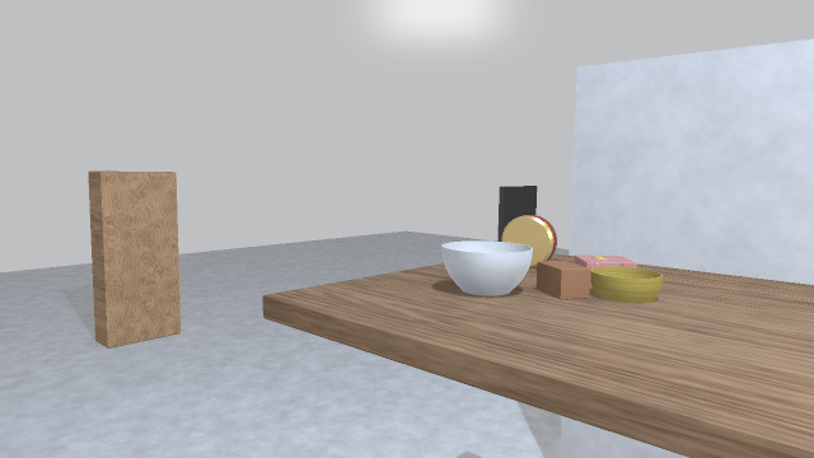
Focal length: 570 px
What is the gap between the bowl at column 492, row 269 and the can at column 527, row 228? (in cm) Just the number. 13.8
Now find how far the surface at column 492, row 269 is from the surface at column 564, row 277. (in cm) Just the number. 9.0
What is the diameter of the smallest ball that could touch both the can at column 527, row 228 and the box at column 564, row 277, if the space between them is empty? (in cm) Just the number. 13.6
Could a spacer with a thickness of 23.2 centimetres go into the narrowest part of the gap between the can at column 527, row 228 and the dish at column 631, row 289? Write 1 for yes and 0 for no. 0
